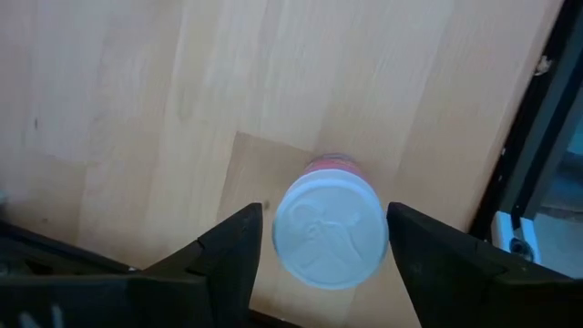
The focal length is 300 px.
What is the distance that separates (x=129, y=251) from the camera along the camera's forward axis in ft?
0.66

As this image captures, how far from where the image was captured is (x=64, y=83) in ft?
0.61

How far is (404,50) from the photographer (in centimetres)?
16.0

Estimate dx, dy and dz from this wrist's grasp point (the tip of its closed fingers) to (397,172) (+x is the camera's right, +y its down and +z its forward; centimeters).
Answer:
(5.0, -1.5, 6.2)

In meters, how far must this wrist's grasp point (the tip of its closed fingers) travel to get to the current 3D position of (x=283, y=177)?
0.07

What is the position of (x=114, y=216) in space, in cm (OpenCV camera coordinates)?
(-12.1, 3.4, 19.8)

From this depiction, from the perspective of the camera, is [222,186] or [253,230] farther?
[222,186]

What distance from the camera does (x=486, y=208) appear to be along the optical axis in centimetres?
16.8

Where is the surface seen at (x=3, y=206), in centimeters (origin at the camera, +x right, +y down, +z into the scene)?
(-20.5, 2.8, 20.6)

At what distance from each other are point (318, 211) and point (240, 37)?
4.75 inches

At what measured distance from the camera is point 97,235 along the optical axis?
0.661 ft

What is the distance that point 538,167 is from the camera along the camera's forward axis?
0.520 feet

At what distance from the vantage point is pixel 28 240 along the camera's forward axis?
0.20 metres

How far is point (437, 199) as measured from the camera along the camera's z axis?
17.2 centimetres

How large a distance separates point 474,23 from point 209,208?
18.4cm

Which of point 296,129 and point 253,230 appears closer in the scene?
point 253,230

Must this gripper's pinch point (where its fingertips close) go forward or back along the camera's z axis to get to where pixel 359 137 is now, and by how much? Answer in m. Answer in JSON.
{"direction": "forward", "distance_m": 0.061}

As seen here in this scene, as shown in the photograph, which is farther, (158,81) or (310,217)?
(158,81)

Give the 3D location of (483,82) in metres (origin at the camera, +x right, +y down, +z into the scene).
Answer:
(0.103, -0.046, 0.159)

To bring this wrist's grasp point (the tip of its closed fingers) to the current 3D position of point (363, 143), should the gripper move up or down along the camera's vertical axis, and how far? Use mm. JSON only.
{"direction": "up", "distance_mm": 32}

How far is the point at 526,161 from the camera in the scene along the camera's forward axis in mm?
159

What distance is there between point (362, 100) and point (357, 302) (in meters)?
0.13

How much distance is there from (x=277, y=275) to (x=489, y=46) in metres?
0.18

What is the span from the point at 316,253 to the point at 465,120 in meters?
0.12

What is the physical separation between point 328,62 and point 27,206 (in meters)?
0.23
